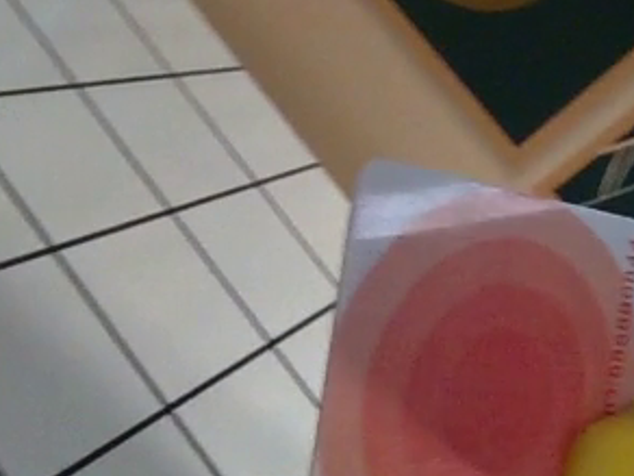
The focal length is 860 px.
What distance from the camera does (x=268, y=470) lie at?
0.437m

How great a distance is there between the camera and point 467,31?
0.670 m

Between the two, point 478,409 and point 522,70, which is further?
point 522,70

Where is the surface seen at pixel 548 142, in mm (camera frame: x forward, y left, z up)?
(659, -172, 71)

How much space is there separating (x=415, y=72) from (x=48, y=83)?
303mm

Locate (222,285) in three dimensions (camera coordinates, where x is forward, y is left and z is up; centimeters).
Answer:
(50.7, 5.6, -2.9)

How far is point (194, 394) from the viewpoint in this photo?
17.12 inches

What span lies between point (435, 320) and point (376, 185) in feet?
0.061

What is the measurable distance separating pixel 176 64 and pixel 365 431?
1.834ft

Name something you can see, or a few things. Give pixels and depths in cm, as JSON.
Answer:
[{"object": "whitish-pink card", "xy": [474, 448], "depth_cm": 10.9}]

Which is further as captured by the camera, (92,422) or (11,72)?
(11,72)

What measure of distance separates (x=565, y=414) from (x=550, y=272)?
0.065 feet

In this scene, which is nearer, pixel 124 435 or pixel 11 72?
pixel 124 435

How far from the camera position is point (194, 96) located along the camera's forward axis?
2.022 ft

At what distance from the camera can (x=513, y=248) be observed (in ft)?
0.358

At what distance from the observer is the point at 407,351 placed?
10.2cm

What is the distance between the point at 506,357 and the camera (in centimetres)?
11.0

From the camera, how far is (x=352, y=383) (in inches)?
3.88
